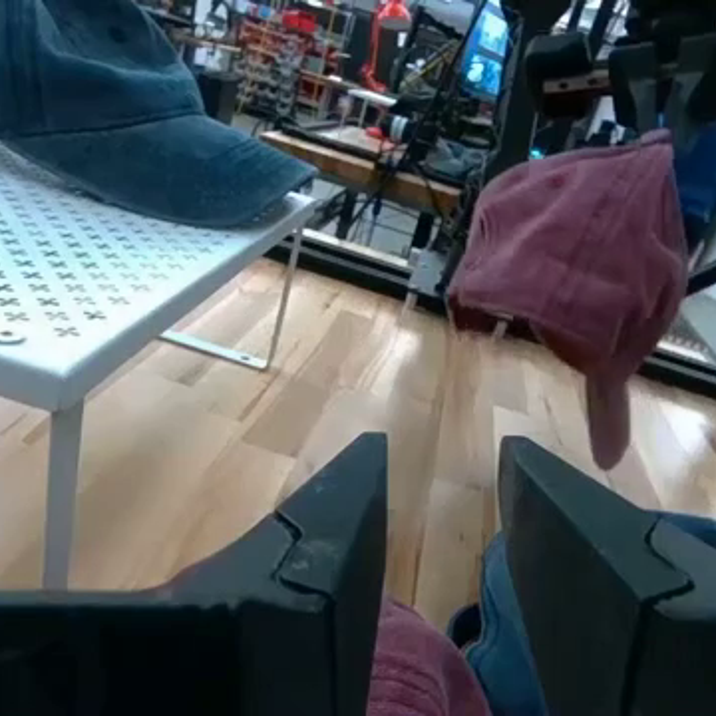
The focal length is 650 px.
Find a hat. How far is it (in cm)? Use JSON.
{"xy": [573, 265], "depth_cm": 34.7}
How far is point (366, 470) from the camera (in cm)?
8.9
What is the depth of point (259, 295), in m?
0.647
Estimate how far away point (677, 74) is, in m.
0.390
